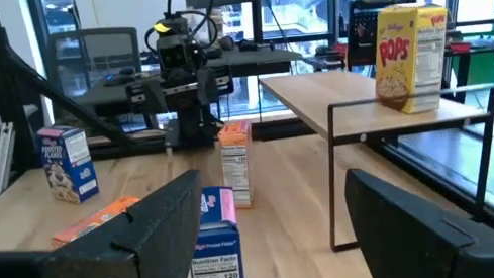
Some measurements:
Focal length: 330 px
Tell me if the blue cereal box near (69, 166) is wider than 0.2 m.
no
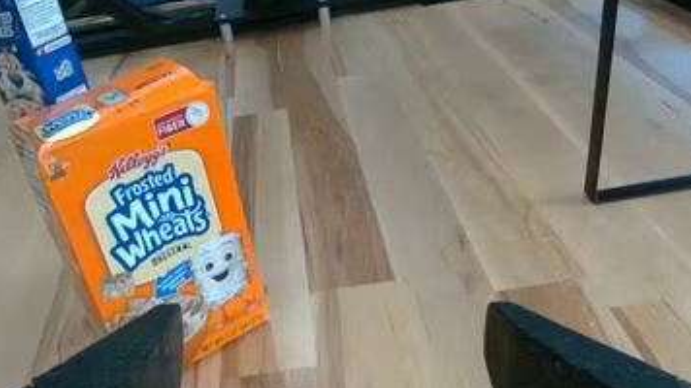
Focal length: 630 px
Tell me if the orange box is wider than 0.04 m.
yes
